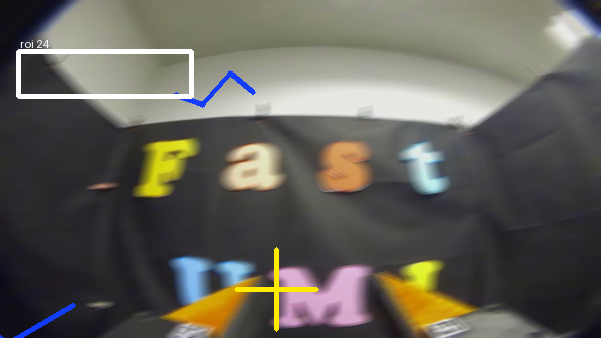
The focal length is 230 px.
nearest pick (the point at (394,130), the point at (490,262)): the point at (490,262)
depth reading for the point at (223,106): 175.2 centimetres
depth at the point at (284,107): 172.6 centimetres
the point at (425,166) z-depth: 96.8 centimetres
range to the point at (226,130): 105.9 centimetres
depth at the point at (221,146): 101.4 centimetres
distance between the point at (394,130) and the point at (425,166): 26.2 centimetres
